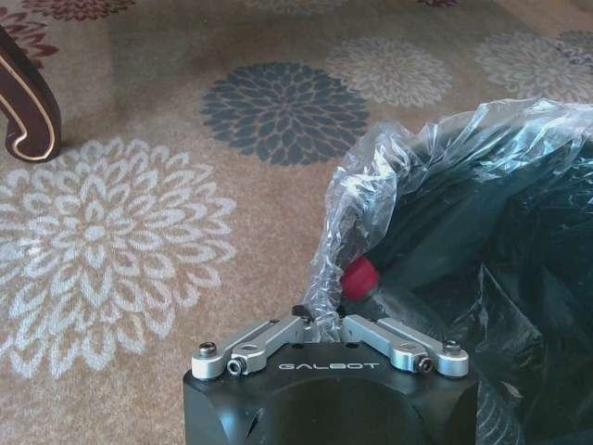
measured distance pixel [77, 225] to pixel [31, 324] (centimetres): 17.0
range to pixel [485, 84] (centimetres): 99.0
pixel [31, 324] depth (centimetres): 50.2
